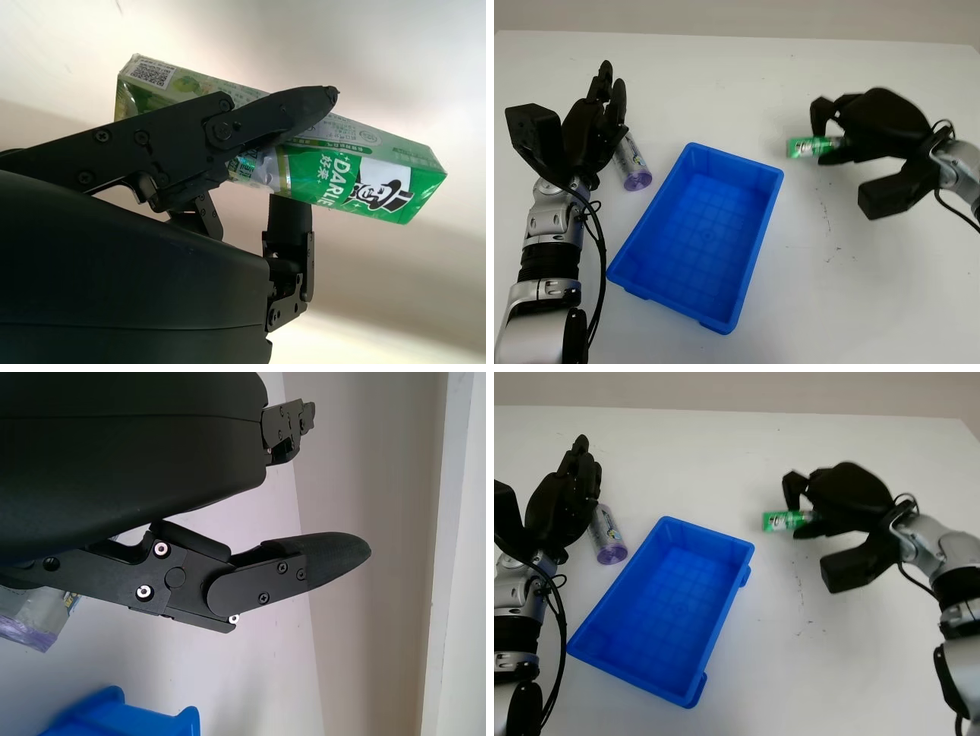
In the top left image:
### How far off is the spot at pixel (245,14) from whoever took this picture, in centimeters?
22.5 centimeters

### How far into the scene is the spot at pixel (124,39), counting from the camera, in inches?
10.6 inches

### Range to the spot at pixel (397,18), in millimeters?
198 millimeters

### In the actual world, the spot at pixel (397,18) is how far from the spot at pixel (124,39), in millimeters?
226 millimeters

